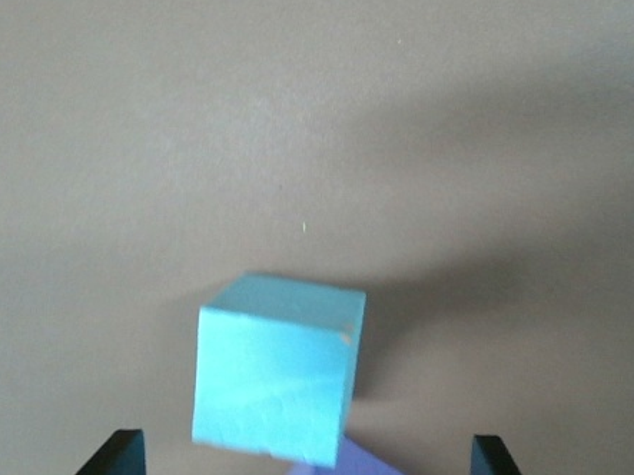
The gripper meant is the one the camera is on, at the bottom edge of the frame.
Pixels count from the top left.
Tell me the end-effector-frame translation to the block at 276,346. 1.6 centimetres left, 2.1 centimetres up and 5.6 centimetres forward
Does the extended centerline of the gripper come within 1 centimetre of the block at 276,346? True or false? false
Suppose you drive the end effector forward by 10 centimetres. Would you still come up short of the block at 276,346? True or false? false
